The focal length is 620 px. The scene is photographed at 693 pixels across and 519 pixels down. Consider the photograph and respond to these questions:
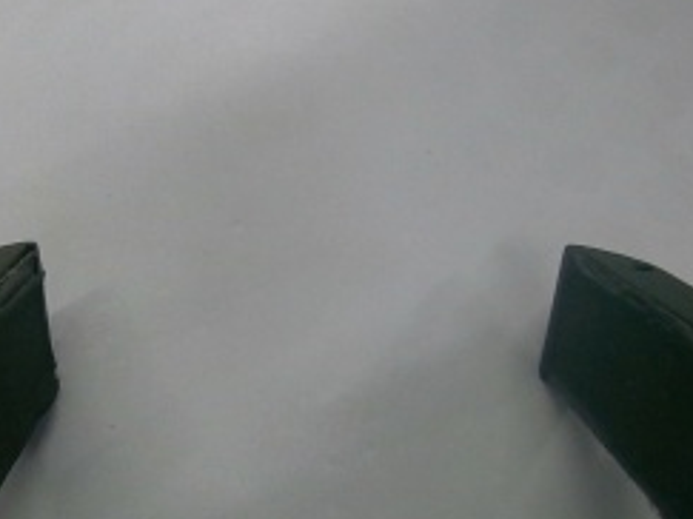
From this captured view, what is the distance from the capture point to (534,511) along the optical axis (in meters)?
0.097

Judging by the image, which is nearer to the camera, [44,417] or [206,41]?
[44,417]

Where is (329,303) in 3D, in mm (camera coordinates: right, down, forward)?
(-3, 8, 108)

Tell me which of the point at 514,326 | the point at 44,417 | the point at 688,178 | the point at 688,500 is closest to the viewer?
the point at 688,500

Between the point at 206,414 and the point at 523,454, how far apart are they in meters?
0.051

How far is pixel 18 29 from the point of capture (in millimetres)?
126

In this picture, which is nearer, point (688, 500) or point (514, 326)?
point (688, 500)

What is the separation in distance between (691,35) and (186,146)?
11.6cm

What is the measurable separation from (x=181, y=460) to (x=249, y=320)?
0.026 m

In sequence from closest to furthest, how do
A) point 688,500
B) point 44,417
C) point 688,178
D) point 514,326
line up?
point 688,500 → point 44,417 → point 514,326 → point 688,178

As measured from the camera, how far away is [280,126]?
4.87 inches

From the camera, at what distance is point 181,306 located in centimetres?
10.3

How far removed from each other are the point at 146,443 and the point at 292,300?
0.111 ft

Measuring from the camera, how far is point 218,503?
0.090 metres

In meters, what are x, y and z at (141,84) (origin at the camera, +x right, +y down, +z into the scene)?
(-0.042, -0.036, 0.124)

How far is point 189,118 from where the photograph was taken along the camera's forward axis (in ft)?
0.399

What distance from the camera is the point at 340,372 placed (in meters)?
0.103

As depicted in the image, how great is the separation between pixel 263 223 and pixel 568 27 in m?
0.086

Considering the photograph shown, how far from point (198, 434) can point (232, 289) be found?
0.084 feet

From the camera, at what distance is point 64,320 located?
9.9 cm

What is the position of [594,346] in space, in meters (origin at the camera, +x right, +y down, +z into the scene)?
(0.031, 0.011, 0.084)

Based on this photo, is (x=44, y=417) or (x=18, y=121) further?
(x=18, y=121)

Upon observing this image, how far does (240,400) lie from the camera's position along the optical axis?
3.84 inches
